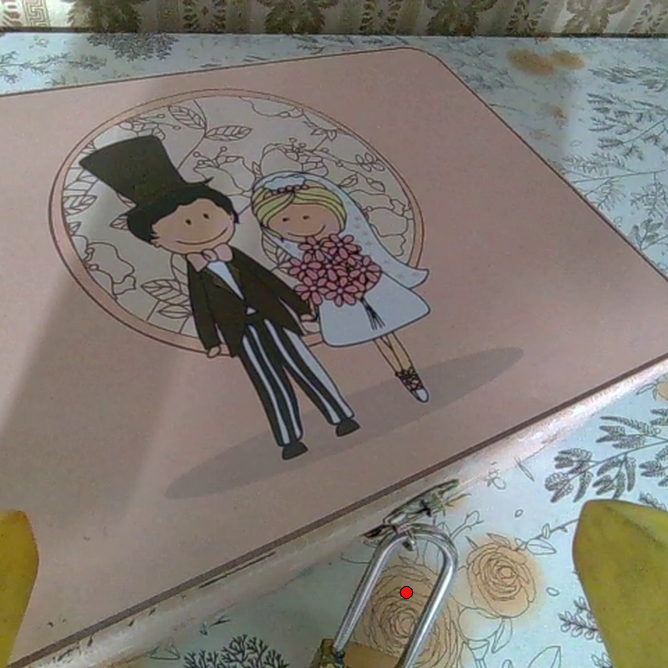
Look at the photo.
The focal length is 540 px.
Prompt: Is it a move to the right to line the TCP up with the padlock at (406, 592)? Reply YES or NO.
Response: YES.

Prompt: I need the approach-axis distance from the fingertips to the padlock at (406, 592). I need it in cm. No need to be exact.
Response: 7 cm.

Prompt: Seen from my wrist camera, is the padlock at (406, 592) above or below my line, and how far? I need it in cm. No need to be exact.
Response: 10 cm down.

